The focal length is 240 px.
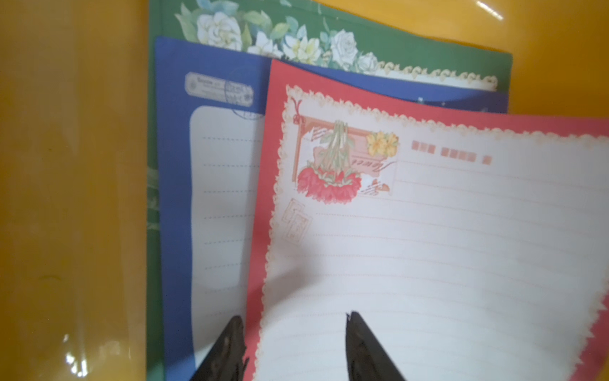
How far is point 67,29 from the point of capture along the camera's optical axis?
0.235 feet

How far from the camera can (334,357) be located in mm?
111

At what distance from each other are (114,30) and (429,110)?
0.122 m

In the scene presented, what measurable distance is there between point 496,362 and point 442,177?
0.092 metres

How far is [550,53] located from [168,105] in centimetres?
16.7

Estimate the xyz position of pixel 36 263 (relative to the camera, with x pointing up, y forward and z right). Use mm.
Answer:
(-24, 80, -93)

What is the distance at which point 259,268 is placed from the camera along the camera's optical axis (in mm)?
97

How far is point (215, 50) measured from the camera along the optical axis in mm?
84

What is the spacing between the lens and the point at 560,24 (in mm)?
109

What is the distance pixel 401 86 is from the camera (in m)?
0.110

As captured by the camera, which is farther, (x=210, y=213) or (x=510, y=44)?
(x=510, y=44)

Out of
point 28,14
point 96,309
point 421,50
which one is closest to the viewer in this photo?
point 28,14

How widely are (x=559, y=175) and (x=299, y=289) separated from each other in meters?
0.121

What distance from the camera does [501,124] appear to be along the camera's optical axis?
108 mm

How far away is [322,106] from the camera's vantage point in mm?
96

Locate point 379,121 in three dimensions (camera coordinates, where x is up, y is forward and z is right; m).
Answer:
(0.027, 0.103, 0.032)

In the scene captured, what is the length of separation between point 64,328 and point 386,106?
14.9cm

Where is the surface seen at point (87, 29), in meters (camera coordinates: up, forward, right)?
(0.048, 0.073, -0.069)

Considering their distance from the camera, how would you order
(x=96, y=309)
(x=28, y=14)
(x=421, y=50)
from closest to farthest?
(x=28, y=14) < (x=96, y=309) < (x=421, y=50)

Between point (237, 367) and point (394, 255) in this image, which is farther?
point (394, 255)

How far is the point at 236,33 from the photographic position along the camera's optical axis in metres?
0.086

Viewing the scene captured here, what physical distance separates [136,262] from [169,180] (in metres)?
0.033
